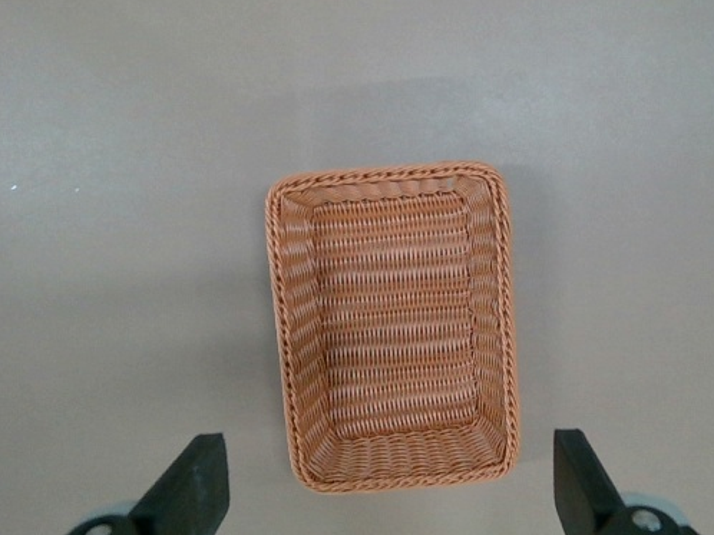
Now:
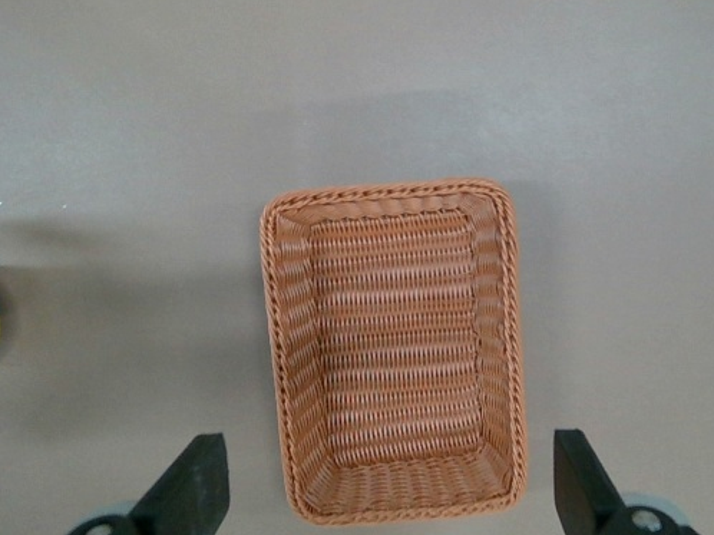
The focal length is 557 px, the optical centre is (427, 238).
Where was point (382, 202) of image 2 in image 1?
[381, 185]
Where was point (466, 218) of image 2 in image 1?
[462, 201]
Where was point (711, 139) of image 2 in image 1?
[697, 125]
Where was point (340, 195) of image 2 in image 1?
[341, 178]
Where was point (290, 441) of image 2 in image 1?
[294, 412]
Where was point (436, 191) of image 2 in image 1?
[433, 173]
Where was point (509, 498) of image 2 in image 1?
[503, 466]
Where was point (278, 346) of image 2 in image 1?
[283, 322]
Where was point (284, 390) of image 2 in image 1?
[289, 364]
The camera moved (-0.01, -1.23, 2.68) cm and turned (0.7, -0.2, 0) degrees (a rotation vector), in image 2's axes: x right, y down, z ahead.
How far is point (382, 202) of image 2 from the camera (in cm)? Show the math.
Match in image 1: (381, 185)
Lens distortion: small
Without the rotation = (381, 185) rotated by (-0.7, 0.2, 0) degrees = (383, 192)
Shift in y = 192 - 202 = -10 px
Pixels from centre = 192 - 238 = -46 px
Depth = (focal length * move down - pixels from centre * move ahead) / shift = (557 * (-1.23) - (-46) * 2.68) / (-10) = (-685.11 - (-123.28)) / (-10) = -561.83 / (-10) = 56.2 cm
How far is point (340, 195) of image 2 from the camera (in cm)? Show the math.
Match in image 1: (341, 178)
Lens distortion: small
Without the rotation = (341, 178) rotated by (-0.7, 0.2, 0) degrees = (343, 185)
Shift in y = 185 - 195 = -10 px
Pixels from centre = 185 - 238 = -53 px
Depth = (focal length * move down - pixels from centre * move ahead) / shift = (557 * (-1.23) - (-53) * 2.68) / (-10) = (-685.11 - (-142.04)) / (-10) = -543.07 / (-10) = 54.3 cm
